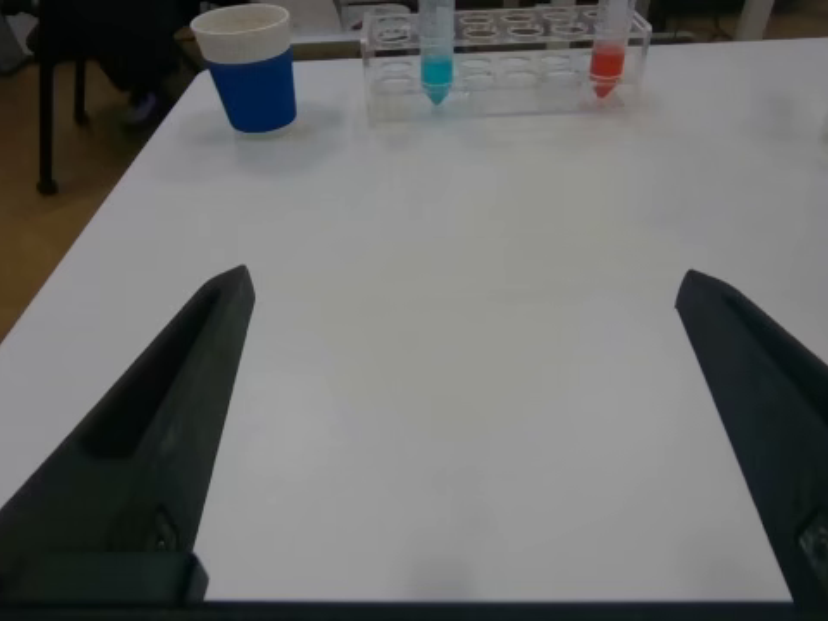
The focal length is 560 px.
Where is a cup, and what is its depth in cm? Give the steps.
Position in the image: (249, 52)
Endpoints: (211, 72), (290, 66)
Apparent span = √((290 - 211)² + (72 - 66)²) = 79 px
Real span ≈ 6.2 cm
Depth = focal length · real span / apparent span = 560 · 6.2 / 79 = 43.9 cm
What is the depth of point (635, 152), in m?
0.443
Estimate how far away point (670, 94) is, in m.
0.520
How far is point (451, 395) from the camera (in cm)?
27.6
